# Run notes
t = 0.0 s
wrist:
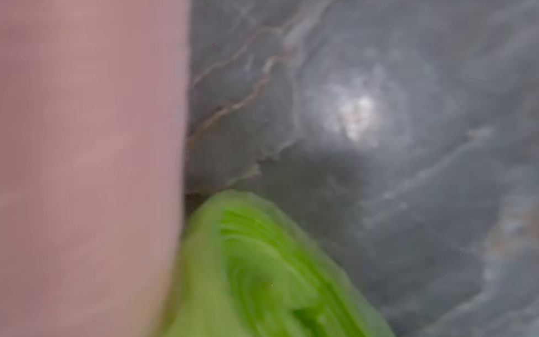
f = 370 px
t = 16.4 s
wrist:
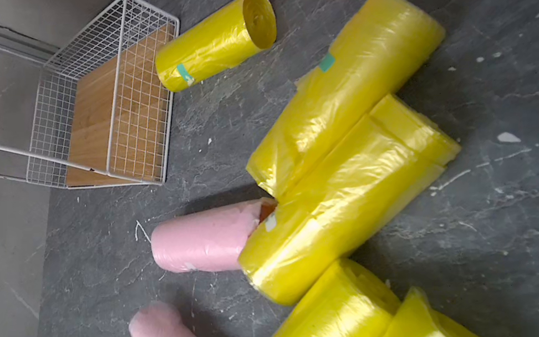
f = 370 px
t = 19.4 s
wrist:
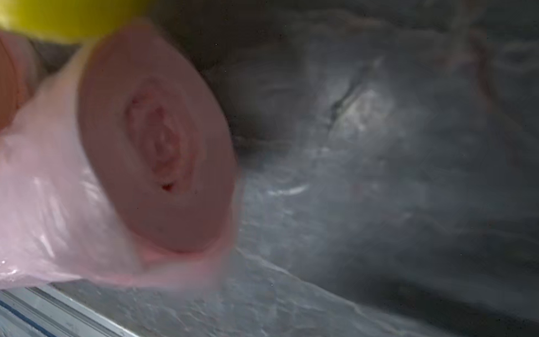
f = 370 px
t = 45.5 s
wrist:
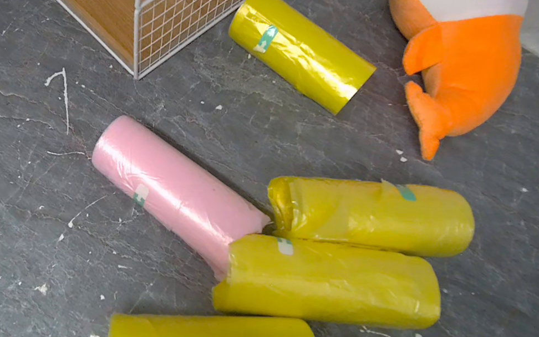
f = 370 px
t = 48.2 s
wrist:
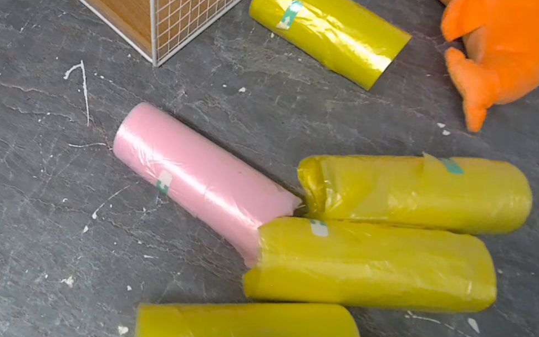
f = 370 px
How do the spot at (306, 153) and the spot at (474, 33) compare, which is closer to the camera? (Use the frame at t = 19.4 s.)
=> The spot at (474, 33)
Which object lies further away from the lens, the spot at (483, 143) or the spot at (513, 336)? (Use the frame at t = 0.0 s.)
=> The spot at (513, 336)
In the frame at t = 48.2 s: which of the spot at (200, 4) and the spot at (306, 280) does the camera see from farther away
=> The spot at (200, 4)
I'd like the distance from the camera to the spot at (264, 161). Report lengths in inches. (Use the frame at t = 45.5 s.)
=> Around 13.8 in
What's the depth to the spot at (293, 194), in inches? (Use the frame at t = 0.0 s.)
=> Around 3.4 in
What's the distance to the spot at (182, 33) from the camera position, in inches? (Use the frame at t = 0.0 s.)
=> Around 2.6 in
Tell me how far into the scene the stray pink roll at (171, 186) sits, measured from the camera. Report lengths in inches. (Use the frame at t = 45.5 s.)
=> Around 10.5 in
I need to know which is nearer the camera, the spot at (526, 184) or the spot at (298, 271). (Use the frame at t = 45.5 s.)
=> The spot at (298, 271)
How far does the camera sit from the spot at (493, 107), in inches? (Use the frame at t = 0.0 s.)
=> Around 3.3 in
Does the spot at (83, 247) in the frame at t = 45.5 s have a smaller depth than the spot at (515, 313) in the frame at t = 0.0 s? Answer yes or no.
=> No
